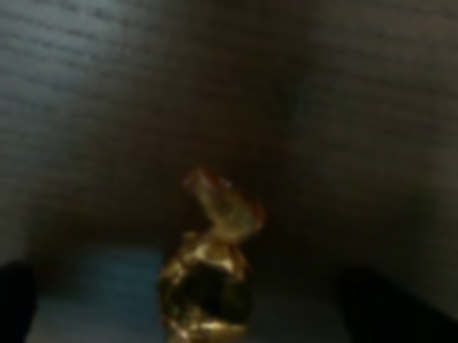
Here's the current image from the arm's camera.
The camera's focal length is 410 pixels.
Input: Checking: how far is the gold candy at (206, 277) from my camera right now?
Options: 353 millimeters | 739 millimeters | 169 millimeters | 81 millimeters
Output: 81 millimeters
